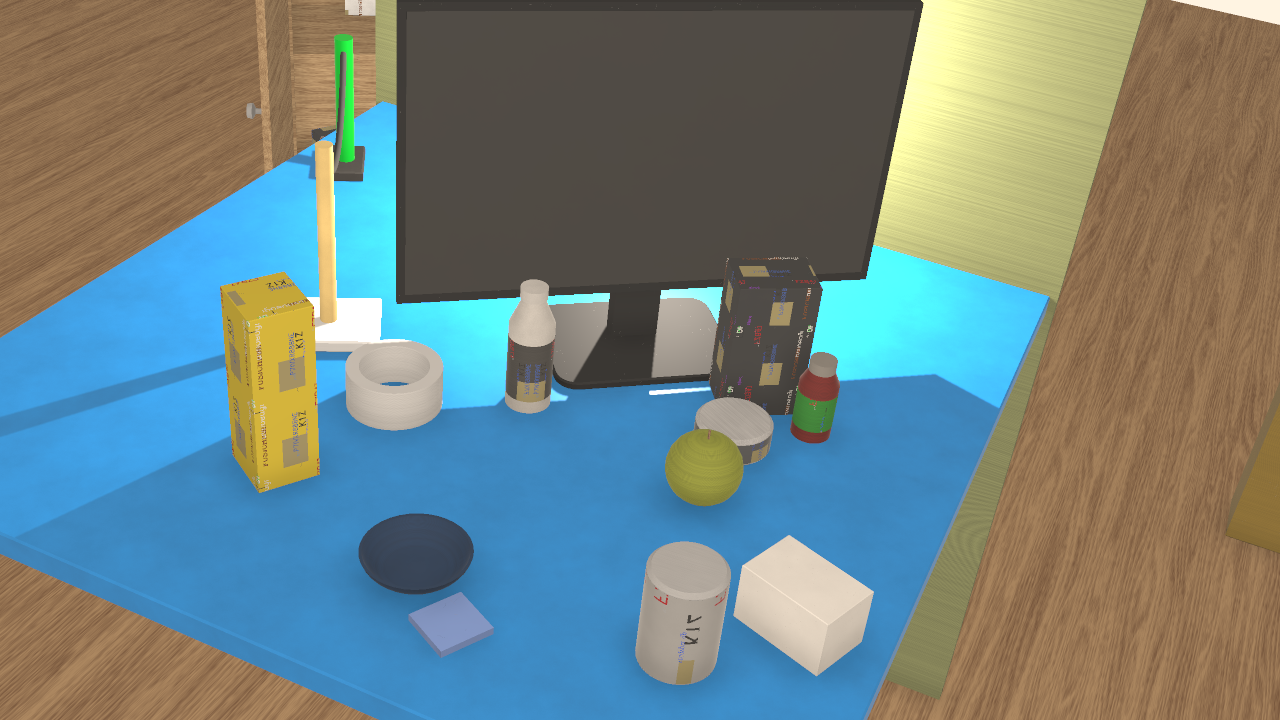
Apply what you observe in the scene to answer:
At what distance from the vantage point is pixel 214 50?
13.788 ft

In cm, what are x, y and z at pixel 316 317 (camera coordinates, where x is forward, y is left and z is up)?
(171.4, 37.6, 4.9)

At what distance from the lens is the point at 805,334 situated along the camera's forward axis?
1607mm

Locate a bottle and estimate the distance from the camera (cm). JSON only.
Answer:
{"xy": [816, 399], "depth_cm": 159.4}

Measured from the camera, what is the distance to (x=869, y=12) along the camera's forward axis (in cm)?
158.0

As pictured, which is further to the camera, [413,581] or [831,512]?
[831,512]

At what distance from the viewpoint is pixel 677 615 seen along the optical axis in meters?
1.26

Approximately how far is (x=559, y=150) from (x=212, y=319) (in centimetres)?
46.8

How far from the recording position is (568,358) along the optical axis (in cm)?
170.2

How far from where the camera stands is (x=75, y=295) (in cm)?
173.2

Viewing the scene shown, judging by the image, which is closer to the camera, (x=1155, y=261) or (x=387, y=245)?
(x=387, y=245)

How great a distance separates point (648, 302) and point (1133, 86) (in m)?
3.38

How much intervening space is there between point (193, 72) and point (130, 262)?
96.01 inches

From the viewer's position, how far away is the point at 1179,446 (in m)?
3.02

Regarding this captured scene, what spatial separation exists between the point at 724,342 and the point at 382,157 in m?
0.71

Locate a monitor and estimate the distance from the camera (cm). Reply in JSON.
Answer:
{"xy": [639, 158], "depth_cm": 161.1}

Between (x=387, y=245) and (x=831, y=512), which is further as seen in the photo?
(x=387, y=245)

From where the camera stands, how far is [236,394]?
1.45 meters

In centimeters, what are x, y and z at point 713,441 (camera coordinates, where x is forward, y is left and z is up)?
(148.8, -7.4, -8.2)
